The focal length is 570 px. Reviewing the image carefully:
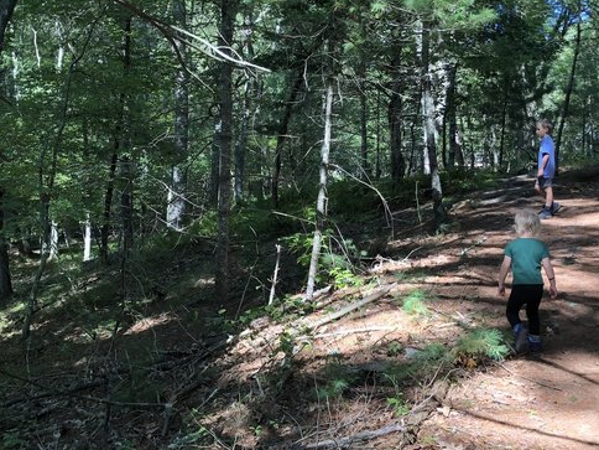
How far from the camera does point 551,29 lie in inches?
995

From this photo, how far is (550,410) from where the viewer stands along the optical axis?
14.8ft

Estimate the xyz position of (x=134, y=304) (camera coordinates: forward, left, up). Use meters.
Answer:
(8.19, 2.37, -1.13)

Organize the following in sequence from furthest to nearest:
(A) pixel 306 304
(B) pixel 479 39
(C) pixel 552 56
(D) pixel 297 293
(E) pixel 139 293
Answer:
(C) pixel 552 56, (B) pixel 479 39, (E) pixel 139 293, (D) pixel 297 293, (A) pixel 306 304

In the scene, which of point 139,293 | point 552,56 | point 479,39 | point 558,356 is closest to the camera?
point 558,356

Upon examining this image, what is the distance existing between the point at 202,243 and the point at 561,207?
8.93m

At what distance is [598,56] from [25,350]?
3364 centimetres

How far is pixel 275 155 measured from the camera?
1101cm

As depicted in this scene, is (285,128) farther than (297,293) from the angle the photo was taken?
Yes

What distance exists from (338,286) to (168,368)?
7.91 feet

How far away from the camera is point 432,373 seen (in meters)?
4.97

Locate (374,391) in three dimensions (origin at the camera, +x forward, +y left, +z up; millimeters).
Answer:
(4991, -633, -1408)

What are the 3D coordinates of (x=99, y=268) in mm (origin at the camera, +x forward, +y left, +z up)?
(15072, 5311, -1139)

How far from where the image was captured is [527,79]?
73.9 feet

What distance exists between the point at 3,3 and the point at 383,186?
10.1 meters

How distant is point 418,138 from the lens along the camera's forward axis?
25851 mm

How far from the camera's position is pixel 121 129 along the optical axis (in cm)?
1097

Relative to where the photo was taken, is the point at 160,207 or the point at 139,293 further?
the point at 139,293

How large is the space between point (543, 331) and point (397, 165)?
9.92m

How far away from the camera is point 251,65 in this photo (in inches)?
68.9

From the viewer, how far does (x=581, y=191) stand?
39.2 feet

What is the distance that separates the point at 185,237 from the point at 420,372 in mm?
4144

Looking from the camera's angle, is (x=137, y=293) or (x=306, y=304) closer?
(x=306, y=304)
